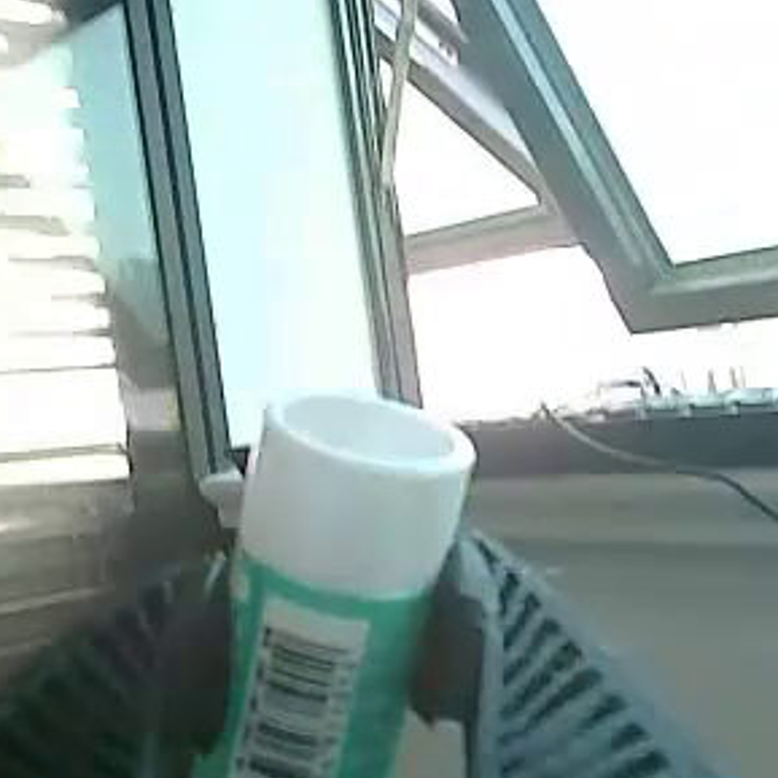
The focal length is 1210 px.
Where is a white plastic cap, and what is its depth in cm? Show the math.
Position in the image: (356, 493)
Endpoints: (253, 468), (459, 520)
Size in the image = sqrt((459 - 253)^2 + (520 - 468)^2) = 212 px
True size: about 2.1 cm
Distance = focal length * true size / size in the image = 1210 * 2.1 / 212 = 12.0 cm
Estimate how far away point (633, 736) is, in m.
0.098
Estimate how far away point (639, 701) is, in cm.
10.2
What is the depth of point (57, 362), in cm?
70.5
